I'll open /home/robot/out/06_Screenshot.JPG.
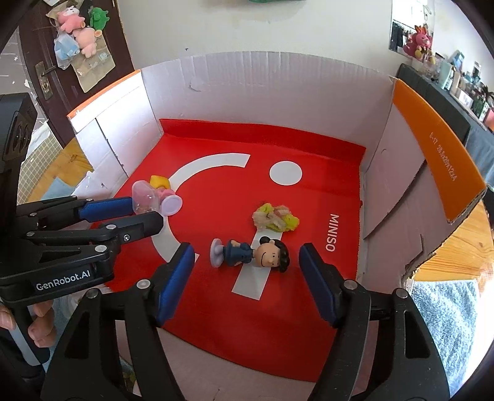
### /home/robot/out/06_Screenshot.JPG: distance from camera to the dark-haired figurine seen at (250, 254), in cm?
around 12.5 centimetres

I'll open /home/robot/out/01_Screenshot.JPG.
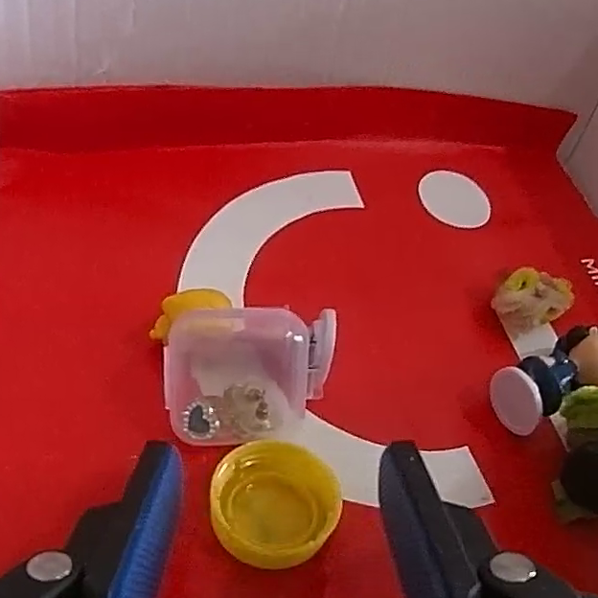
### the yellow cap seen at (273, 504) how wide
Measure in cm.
around 3.1 centimetres

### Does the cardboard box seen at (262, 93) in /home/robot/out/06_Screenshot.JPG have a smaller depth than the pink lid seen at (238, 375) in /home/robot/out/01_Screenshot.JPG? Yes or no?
no

